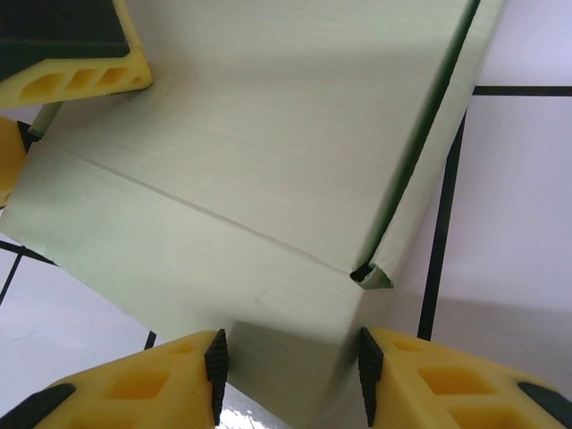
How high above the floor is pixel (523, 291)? 0.000 metres
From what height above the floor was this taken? 0.122 metres
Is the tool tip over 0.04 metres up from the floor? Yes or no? no
